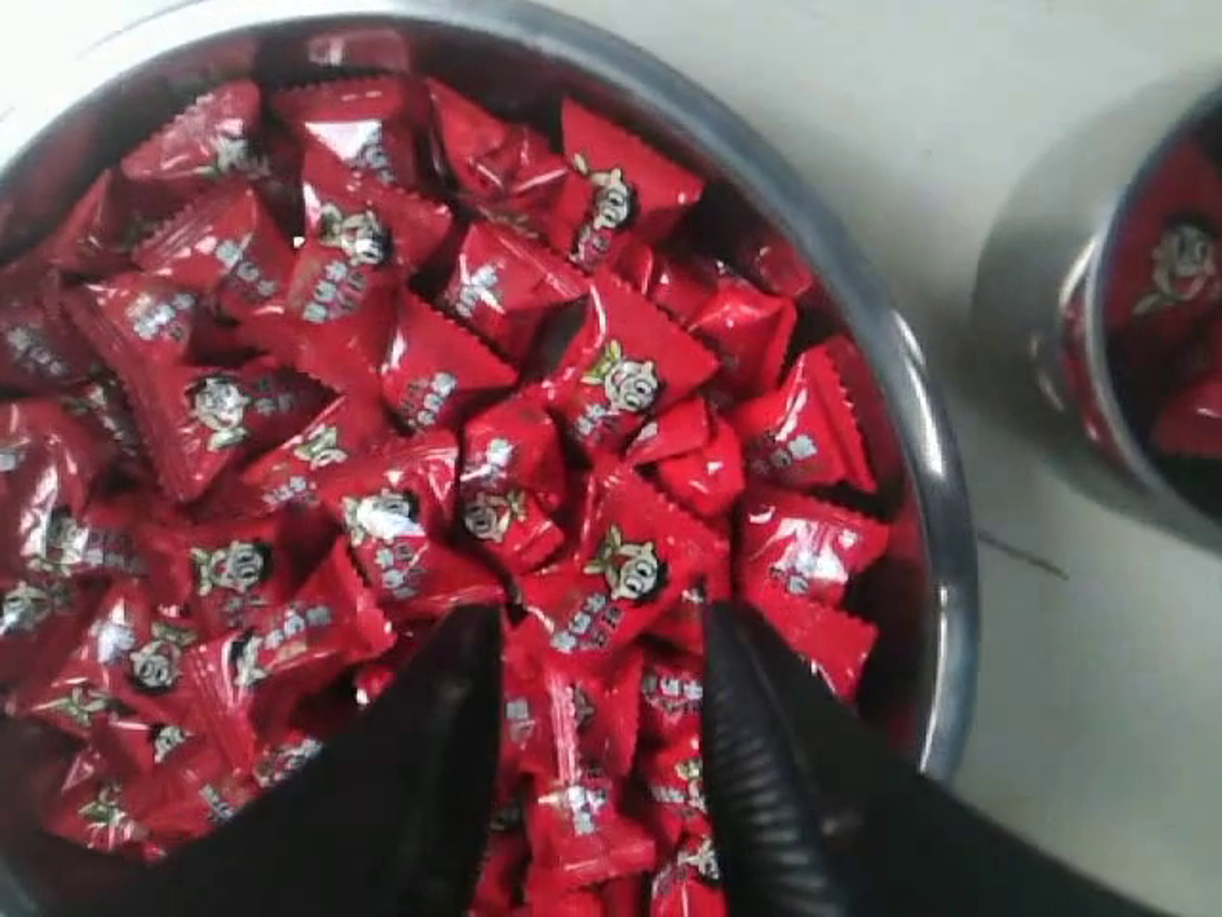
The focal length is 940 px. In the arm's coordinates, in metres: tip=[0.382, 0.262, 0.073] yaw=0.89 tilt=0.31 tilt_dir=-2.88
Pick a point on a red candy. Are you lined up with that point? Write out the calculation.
Red candy: pixel (804, 545)
Spot straight below the gripper: (681, 528)
Gap right in the picture ≈ 0.024 m
Gap up in the picture ≈ -0.004 m
Picture right, in the arm's axes = (cos(yaw), sin(yaw)) = (cos(0.89), sin(0.89)) = (0.629, 0.777)
Picture up, in the arm's axes = (-sin(yaw), cos(yaw)) = (-0.777, 0.629)
Move = gap right · picture right + gap up · picture up = 0.024 · (0.629, 0.777) + (-0.004) · (-0.777, 0.629) = (0.018, 0.016) m
New position = tip + move = (0.382, 0.262) + (0.018, 0.016) = (0.400, 0.278) m
Distance to move = √(0.018² + 0.016²) = 0.024 m
Lined up (within 0.02 m)? 0.024 ≥ 0.02, so no
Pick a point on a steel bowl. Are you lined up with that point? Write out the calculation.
Steel bowl: pixel (510, 52)
Spot straight below the gripper: (681, 528)
Gap right in the picture ≈ -0.032 m
Gap up in the picture ≈ 0.086 m
Picture right, in the arm's axes = (cos(yaw), sin(yaw)) = (cos(0.89), sin(0.89)) = (0.629, 0.777)
Picture up, in the arm's axes = (-sin(yaw), cos(yaw)) = (-0.777, 0.629)
Move = gap right · picture right + gap up · picture up = -0.032 · (0.629, 0.777) + 0.086 · (-0.777, 0.629) = (-0.087, 0.029) m
New position = tip + move = (0.382, 0.262) + (-0.087, 0.029) = (0.295, 0.291) m
Distance to move = √((-0.087)² + 0.029²) = 0.092 m
Lined up (within 0.02 m)? 0.092 ≥ 0.02, so no
